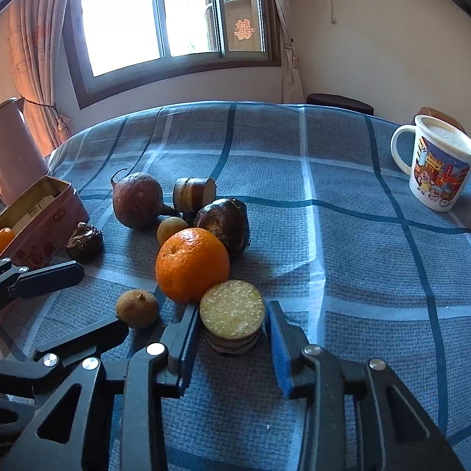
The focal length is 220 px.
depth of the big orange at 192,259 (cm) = 11.8
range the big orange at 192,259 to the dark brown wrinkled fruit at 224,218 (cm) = 4.5
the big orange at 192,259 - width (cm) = 4.4
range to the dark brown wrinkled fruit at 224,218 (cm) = 15.1
